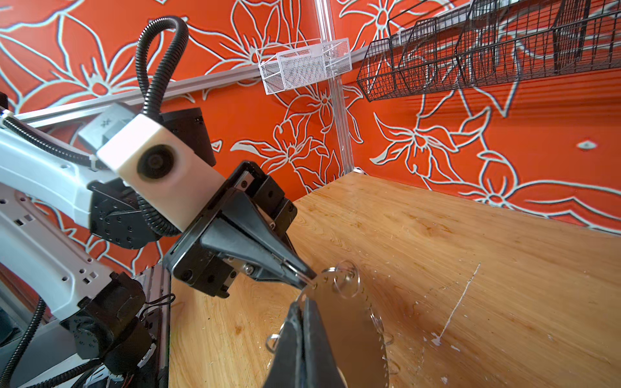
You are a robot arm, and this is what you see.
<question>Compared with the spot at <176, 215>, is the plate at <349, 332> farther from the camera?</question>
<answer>no</answer>
